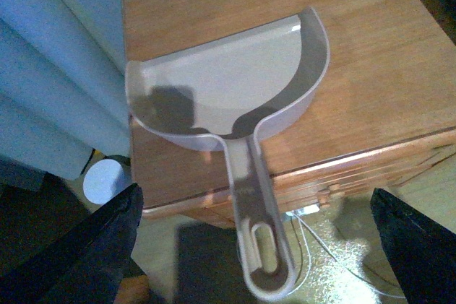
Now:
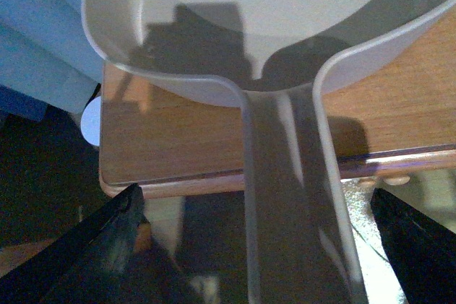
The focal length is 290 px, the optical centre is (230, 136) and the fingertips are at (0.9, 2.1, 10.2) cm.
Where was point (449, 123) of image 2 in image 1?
[333, 147]
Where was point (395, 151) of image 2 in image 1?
[309, 164]
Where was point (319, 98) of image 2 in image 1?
[257, 142]
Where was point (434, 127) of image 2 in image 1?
[326, 149]
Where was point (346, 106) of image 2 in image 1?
[280, 143]
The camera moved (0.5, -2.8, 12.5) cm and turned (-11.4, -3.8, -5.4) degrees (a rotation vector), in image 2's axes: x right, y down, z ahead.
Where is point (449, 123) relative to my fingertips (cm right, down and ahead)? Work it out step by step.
Match in image 1: (333, 147)
Lens distortion: small
Corrected for the turn = (333, 147) rotated by (11.4, 3.8, 5.4) degrees = (358, 99)
Disparity in x = 358 - 449 = -91 px
Pixels from centre = 358 - 230 = 128 px
Depth = (focal length * move right - pixels from centre * move ahead) / disparity = (290 * 0.5 - 128 * 12.5) / (-91) = (145 - 1600) / (-91) = -1455 / (-91) = 16.0 cm
Right of the camera ≈ 12.3 cm
Down from the camera ≈ -0.7 cm
From the fingertips = (right, down, depth) - fingertips = (12.3, -0.7, 16.0) - (0.9, 2.1, 10.2) = (11.4, -2.8, 5.8) cm
Between the fingers? no
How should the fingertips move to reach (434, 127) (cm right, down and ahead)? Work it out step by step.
Match in image 1: (326, 149)
Lens distortion: small
Corrected for the turn = (326, 149) rotated by (11.4, 3.8, 5.4) degrees = (350, 101)
Disparity in x = 350 - 434 = -84 px
Pixels from centre = 350 - 230 = 120 px
Depth = (focal length * move right - pixels from centre * move ahead) / disparity = (290 * 0.5 - 120 * 12.5) / (-84) = (145 - 1500) / (-84) = -1355 / (-84) = 16.1 cm
Right of the camera ≈ 11.5 cm
Down from the camera ≈ -0.5 cm
From the fingertips = (right, down, depth) - fingertips = (11.5, -0.5, 16.1) - (0.9, 2.1, 10.2) = (10.6, -2.6, 5.9) cm
Between the fingers? no
